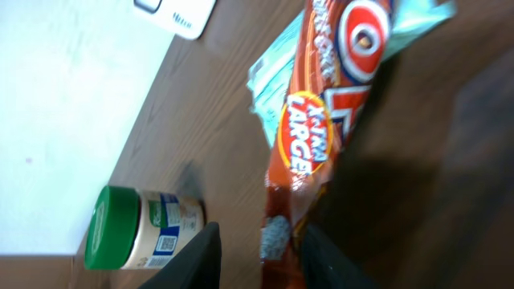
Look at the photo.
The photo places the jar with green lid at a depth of 7.5 inches.
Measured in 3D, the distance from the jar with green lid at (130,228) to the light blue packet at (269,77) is 5.8 inches.
